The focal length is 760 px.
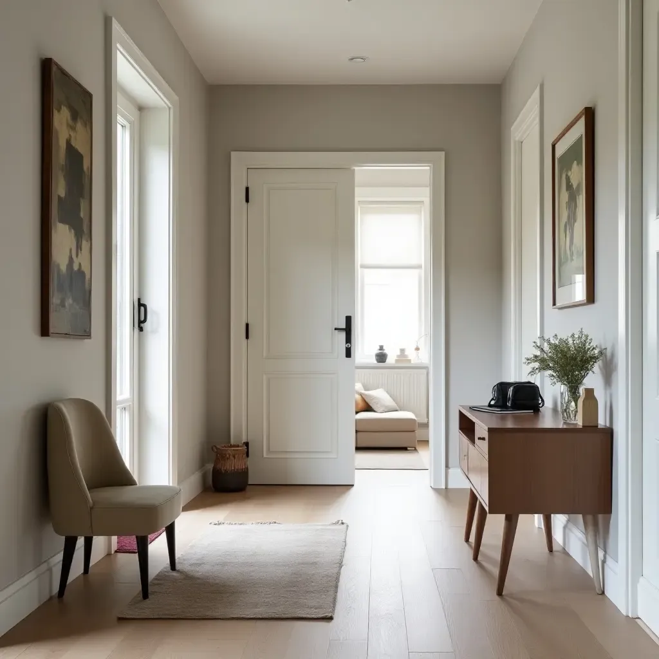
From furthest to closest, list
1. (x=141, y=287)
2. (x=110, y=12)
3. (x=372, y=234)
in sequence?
(x=372, y=234) → (x=141, y=287) → (x=110, y=12)

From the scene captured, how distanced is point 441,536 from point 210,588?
4.53ft

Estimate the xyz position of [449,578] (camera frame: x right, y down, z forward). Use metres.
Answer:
(0.50, 1.04, 3.18)

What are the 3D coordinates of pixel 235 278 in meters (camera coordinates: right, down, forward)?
(-0.66, -0.36, 5.37)

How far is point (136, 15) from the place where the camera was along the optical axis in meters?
3.78

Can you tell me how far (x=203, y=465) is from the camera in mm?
5254

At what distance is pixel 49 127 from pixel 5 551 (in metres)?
1.50

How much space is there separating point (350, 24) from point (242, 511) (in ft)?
9.49

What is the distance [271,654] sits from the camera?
2.38 m

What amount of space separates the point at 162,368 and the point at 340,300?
150 cm

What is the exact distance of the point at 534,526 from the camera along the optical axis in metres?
4.16

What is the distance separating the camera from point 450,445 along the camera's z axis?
530cm

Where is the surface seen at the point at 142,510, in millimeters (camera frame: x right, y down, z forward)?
(-689, 668, 2812)

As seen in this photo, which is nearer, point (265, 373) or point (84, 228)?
point (84, 228)

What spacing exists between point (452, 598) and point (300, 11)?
3.12 meters

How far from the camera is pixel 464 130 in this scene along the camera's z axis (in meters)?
5.34

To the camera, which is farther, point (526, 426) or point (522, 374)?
point (522, 374)

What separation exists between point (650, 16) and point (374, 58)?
2490mm

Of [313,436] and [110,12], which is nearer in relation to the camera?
[110,12]

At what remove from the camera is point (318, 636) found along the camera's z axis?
2523mm

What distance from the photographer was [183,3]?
4105 mm

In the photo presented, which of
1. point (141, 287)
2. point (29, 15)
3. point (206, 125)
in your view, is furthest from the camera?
point (206, 125)

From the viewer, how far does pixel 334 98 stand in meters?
5.38
